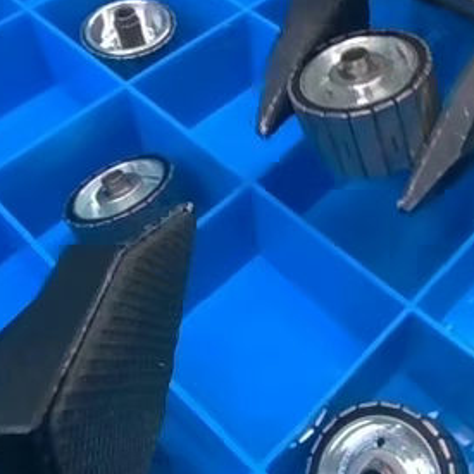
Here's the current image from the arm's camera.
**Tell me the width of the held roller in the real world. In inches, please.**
A grasp on the held roller requires a jaw opening of about 1.3 inches.

